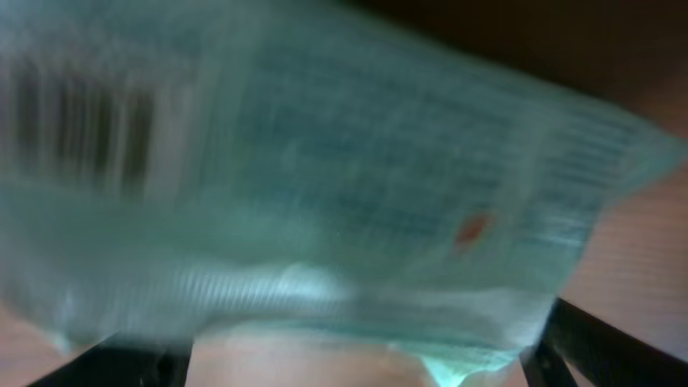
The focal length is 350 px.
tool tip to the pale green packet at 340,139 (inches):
2.0
